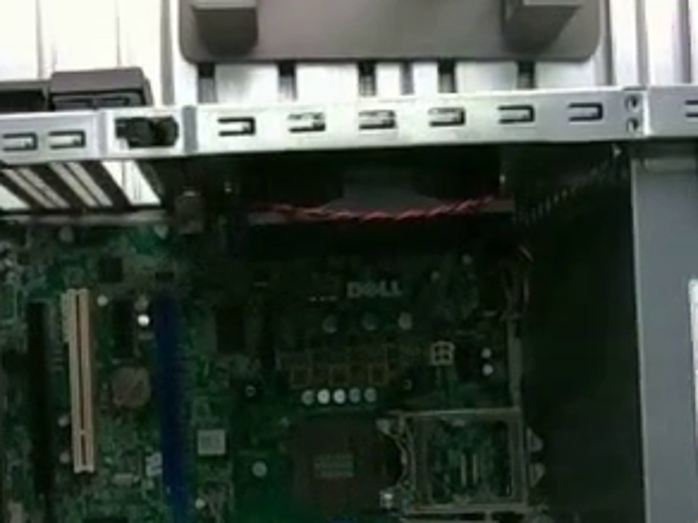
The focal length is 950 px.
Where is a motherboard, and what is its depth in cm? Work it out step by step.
Position in the image: (213, 397)
Opposite edges: (6, 472), (534, 448)
Size in pixels = sqrt((534 - 6)^2 + (472 - 448)^2) = 529 px
Real size: about 24.7 cm
Distance = focal length * real size / size in pixels = 950 * 24.7 / 529 = 44.4 cm
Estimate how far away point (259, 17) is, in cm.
45.9
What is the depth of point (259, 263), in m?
0.450
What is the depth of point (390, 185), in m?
0.308
